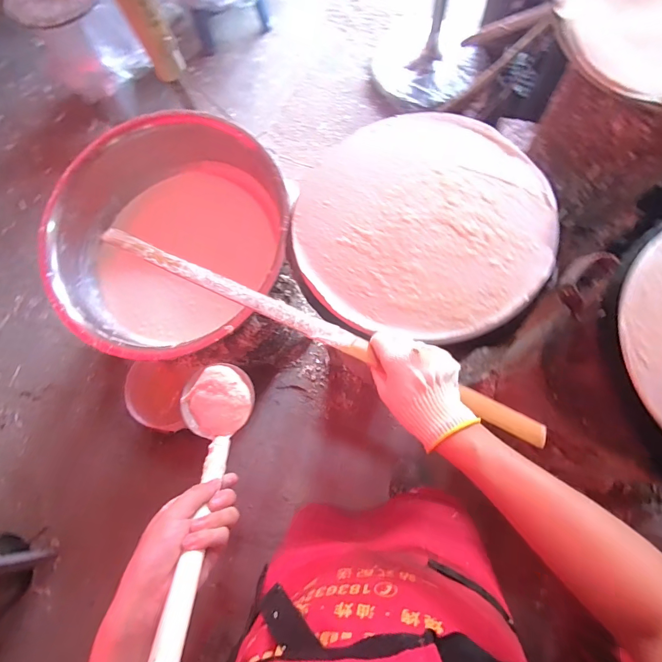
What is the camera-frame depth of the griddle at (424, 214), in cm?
56.2
